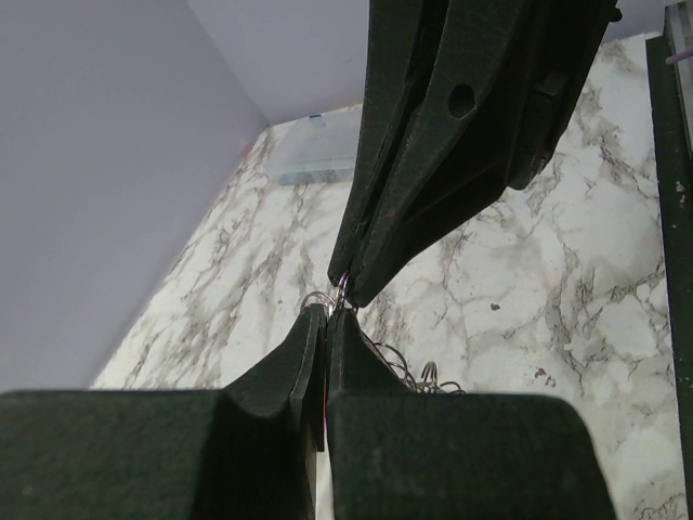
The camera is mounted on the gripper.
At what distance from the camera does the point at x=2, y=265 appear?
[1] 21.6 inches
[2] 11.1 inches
[1] 21.6 inches
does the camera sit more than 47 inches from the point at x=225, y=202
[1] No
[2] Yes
[1] No
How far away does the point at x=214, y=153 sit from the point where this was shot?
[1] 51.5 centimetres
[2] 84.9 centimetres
[2] 84.9 centimetres
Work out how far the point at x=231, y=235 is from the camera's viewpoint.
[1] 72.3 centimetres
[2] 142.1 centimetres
[1] 72.3 centimetres
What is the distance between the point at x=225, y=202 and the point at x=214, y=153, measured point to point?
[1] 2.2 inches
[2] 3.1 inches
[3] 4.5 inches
[3] 4.5 inches
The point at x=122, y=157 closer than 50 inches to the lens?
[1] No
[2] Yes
[2] Yes
